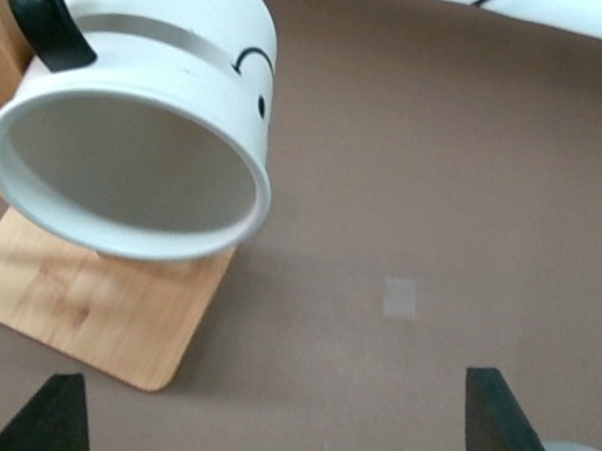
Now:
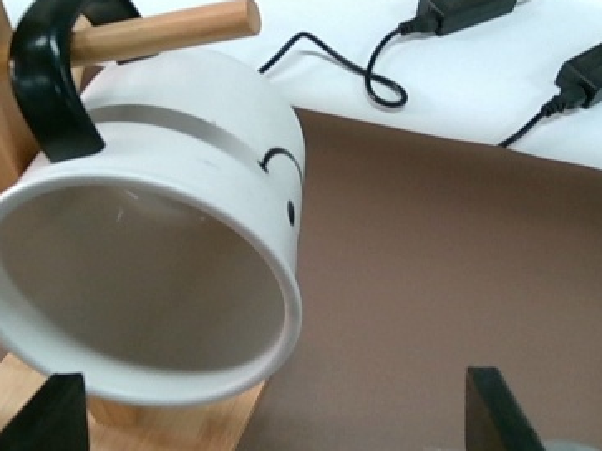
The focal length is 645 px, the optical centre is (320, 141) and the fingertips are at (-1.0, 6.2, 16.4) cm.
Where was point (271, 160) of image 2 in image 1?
[243, 60]
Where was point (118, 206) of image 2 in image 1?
[111, 110]
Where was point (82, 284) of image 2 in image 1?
[83, 163]
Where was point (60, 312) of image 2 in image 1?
[67, 187]
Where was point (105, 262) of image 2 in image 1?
[102, 144]
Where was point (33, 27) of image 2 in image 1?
out of view
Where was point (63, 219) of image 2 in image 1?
[66, 119]
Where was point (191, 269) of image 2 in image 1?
[177, 149]
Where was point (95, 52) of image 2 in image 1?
out of view
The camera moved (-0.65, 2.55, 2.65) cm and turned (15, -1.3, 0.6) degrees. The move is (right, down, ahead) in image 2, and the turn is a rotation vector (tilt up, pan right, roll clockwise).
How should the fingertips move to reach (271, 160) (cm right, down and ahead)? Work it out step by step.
In image 1: (243, 60)
Lens distortion: small
Without the rotation = (243, 60) rotated by (-15, 1.3, -0.6) degrees = (258, 231)
Shift in y = 231 - 160 = 71 px
Pixels from centre = 231 - 141 = 90 px
Depth = (focal length × move down - pixels from centre × move ahead) / shift = (645 × 2.55 - 90 × 2.65) / 71 = (1644.75 - 238.5) / 71 = 1406.25 / 71 = 19.8 cm
Right of the camera = (x - centre x) × depth / focal length = (271 - 320) × 19.8 / 645 = -1.5 cm
Down from the camera = (y - centre y) × depth / focal length = (160 - 141) × 19.8 / 645 = 0.6 cm
Offset = (right, down, depth) - fingertips = (-1.5, 0.6, 19.8) - (-1.0, 6.2, 16.4) = (-0.5, -5.6, 3.4) cm
Would closing now pinch that exact spot? no
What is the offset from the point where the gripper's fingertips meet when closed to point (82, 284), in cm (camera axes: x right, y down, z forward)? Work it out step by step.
In image 1: (83, 163)
Lens distortion: small
Without the rotation = (83, 163) rotated by (-15, 1.3, -0.6) degrees = (90, 339)
Shift in y = 339 - 284 = 55 px
Pixels from centre = 339 - 141 = 198 px
Depth = (focal length × move down - pixels from centre × move ahead) / shift = (645 × 2.55 - 198 × 2.65) / 55 = (1644.75 - 524.7) / 55 = 1120.05 / 55 = 20.4 cm
Right of the camera = (x - centre x) × depth / focal length = (82 - 320) × 20.4 / 645 = -7.5 cm
Down from the camera = (y - centre y) × depth / focal length = (284 - 141) × 20.4 / 645 = 4.5 cm
Offset = (right, down, depth) - fingertips = (-7.5, 4.5, 20.4) - (-1.0, 6.2, 16.4) = (-6.5, -1.7, 4.0) cm
Would closing now pinch that exact spot? no
